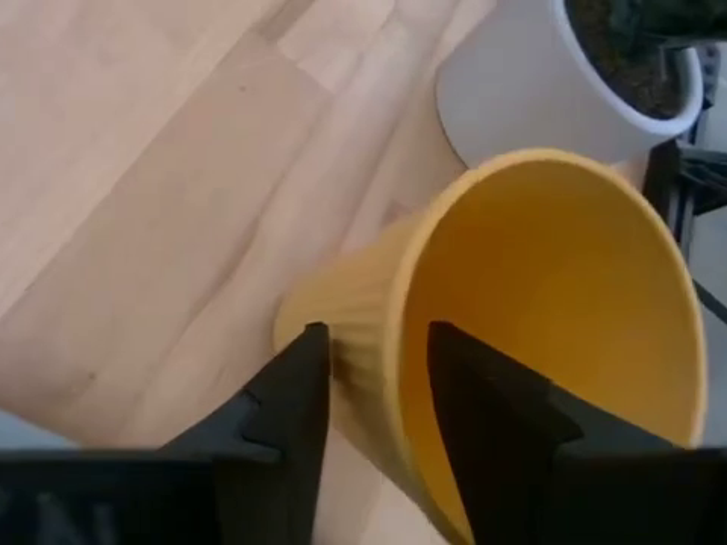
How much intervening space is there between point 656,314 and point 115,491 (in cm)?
13.1

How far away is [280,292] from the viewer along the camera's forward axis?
0.601ft

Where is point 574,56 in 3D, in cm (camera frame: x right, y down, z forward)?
(7.8, -8.0, 18.7)

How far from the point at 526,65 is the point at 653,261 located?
0.369ft

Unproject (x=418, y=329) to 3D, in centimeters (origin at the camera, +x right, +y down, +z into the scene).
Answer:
(1.8, 1.9, 16.3)

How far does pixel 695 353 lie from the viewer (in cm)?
12.0

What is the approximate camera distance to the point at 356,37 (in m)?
0.238

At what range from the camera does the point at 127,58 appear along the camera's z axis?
0.178 m

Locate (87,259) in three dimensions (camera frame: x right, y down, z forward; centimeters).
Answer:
(-8.9, -0.4, 15.3)

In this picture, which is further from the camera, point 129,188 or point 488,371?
point 129,188

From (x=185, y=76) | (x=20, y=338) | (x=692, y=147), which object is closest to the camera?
(x=20, y=338)

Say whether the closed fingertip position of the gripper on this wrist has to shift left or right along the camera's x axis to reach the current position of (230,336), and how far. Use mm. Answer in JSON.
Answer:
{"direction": "left", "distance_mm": 50}

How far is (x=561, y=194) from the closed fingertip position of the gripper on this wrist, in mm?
60

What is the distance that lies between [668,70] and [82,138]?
0.239 metres

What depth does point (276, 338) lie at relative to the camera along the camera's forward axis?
17.3cm

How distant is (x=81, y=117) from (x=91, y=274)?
5.7 centimetres

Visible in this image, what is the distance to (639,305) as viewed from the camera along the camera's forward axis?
13.1 cm

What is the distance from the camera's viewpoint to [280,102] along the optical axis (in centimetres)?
20.6

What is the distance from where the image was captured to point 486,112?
0.224 meters

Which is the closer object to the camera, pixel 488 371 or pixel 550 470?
pixel 550 470

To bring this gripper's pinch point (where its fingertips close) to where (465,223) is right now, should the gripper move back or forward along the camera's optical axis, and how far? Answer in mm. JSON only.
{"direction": "forward", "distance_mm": 32}

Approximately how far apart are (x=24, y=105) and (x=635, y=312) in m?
0.196

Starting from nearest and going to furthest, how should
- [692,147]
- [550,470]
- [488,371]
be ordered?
1. [550,470]
2. [488,371]
3. [692,147]

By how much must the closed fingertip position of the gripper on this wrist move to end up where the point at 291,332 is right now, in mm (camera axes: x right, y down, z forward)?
(-26, 0, 47)

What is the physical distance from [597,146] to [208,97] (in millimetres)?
161

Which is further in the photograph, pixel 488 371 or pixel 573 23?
pixel 573 23

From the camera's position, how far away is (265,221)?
18.8 cm
